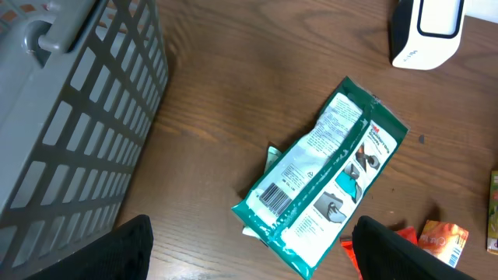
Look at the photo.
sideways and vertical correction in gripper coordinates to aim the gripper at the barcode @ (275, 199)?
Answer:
1.3 in right; 5.8 in down
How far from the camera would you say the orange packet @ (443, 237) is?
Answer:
~13.8 in
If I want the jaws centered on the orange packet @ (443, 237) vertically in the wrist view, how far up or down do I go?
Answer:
8.0 in down
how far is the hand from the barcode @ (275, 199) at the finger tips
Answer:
~9.8 in
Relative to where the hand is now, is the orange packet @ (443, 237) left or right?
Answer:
right
